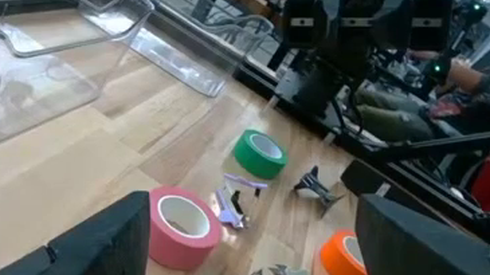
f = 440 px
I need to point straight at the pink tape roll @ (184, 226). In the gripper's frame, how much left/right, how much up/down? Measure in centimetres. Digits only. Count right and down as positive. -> (-3.5, 11.3)
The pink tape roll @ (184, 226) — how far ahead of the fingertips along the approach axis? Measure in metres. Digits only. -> 0.190
